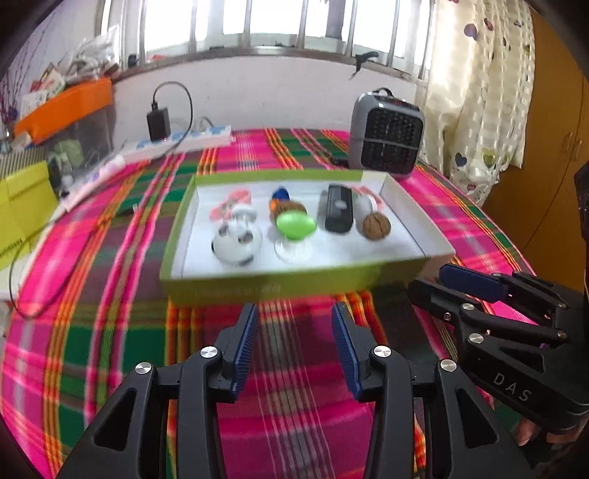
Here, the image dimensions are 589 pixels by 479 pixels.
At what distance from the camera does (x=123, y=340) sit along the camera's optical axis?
4.95 inches

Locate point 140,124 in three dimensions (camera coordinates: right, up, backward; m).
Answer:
(-0.412, 0.338, -0.434)

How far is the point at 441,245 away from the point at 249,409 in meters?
0.212

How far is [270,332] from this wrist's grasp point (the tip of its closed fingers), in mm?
32

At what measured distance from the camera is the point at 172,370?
0.225 ft

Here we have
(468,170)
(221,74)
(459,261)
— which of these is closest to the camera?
(459,261)

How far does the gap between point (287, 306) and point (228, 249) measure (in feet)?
0.227

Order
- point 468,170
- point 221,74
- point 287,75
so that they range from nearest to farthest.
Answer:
point 221,74, point 287,75, point 468,170

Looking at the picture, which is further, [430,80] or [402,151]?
[430,80]

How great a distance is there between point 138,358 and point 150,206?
19.2 centimetres

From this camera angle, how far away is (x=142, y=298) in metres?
0.154

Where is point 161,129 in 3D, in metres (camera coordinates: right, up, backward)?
(-0.262, 0.239, -0.345)

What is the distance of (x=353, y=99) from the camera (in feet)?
1.739

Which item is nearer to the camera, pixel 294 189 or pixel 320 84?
pixel 294 189

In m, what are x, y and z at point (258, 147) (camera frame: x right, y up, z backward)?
(-0.066, 0.192, -0.390)

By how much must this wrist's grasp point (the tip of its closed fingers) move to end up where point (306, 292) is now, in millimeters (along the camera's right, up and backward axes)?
(9, 4, -31)

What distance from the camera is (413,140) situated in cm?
27.6

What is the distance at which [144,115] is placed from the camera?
1.386 ft

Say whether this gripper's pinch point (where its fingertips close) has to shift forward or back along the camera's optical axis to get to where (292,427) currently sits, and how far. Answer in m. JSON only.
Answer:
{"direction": "back", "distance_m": 0.027}

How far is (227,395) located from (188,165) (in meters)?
0.355

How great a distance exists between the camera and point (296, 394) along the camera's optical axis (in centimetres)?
11.9

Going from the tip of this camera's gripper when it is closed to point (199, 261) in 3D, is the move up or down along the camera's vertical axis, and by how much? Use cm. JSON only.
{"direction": "up", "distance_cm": 2.5}

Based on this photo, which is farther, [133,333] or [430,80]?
[430,80]

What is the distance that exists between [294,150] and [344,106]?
0.306 meters

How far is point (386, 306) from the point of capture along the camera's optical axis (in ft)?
0.552

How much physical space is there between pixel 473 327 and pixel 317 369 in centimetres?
9.7

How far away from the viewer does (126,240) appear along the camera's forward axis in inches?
7.77
